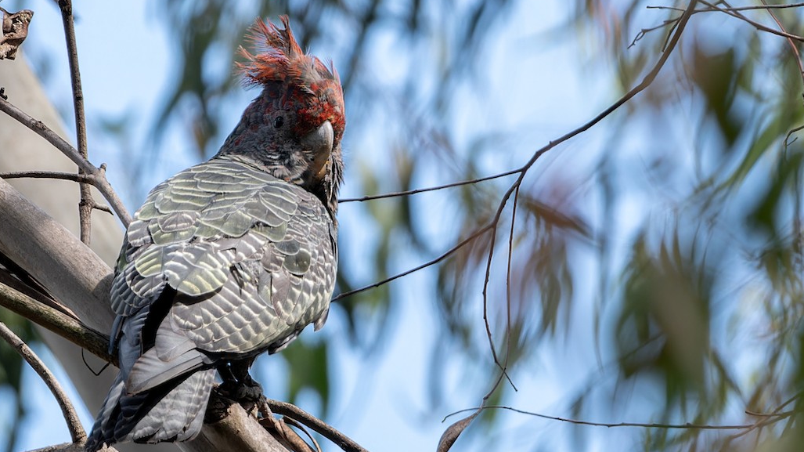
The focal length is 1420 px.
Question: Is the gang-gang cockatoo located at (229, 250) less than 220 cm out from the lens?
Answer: Yep

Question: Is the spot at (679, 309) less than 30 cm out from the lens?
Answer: Nope

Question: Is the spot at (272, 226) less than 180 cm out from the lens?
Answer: Yep

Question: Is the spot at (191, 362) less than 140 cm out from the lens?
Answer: Yep

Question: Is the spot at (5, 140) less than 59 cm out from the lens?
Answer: Nope

